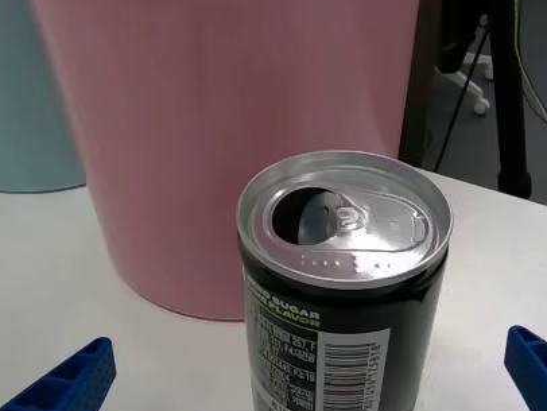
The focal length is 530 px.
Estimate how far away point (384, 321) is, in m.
0.116
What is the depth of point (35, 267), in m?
0.259
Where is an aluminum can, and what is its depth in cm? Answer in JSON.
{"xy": [342, 324], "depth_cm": 11.5}
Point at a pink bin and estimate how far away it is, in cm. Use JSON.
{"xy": [218, 20], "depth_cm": 15.1}
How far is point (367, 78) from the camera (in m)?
0.185
